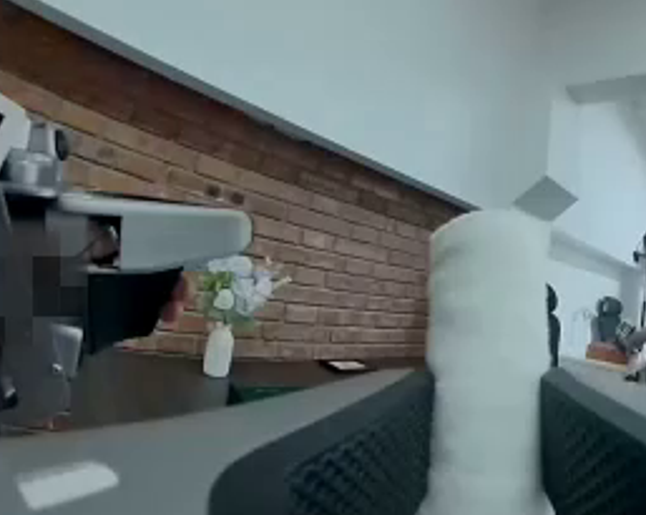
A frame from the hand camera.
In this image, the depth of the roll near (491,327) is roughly 10.0 centimeters.
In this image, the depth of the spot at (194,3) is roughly 86.0 centimeters.
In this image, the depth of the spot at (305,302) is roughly 128.5 centimeters.
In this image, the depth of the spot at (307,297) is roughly 128.7 centimeters.
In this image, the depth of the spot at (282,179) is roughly 119.8 centimeters.
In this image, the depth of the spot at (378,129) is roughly 118.7 centimeters.
